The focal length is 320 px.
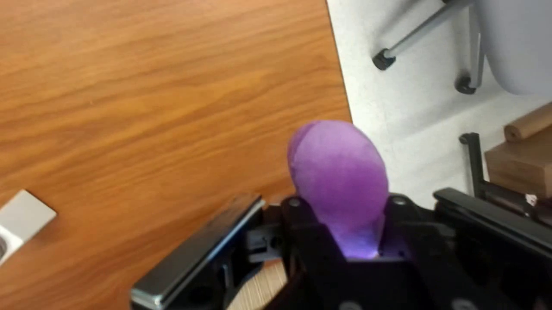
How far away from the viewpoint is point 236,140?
1.053ft

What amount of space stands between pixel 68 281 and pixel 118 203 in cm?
9.1

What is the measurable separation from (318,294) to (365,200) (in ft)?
0.204

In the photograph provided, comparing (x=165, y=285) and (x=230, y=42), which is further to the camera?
(x=230, y=42)

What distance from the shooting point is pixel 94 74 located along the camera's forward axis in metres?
0.281

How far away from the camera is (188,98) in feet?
0.995

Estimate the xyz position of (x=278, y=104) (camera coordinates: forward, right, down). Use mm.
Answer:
(325, 1, -54)

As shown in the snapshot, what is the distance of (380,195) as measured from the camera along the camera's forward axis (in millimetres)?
132

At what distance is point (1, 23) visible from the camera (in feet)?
0.850

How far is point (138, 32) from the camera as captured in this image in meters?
0.283

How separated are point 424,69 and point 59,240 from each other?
1.224m

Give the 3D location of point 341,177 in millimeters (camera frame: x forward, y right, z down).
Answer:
(132, 27, 9)

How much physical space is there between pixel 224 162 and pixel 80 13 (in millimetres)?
179

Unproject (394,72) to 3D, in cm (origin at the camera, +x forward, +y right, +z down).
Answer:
(115.4, 42.5, -30.7)

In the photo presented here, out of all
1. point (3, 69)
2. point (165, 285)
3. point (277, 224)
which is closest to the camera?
point (165, 285)

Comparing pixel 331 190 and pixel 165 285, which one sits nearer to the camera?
pixel 165 285

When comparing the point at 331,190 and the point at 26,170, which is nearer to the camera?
the point at 331,190

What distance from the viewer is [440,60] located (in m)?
1.183

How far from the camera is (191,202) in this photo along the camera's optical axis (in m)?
0.323

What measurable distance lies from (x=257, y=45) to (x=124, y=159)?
6.58 inches

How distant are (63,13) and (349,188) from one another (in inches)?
11.18

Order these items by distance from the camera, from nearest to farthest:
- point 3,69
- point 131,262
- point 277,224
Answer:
point 277,224 < point 3,69 < point 131,262

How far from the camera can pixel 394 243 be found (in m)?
0.102
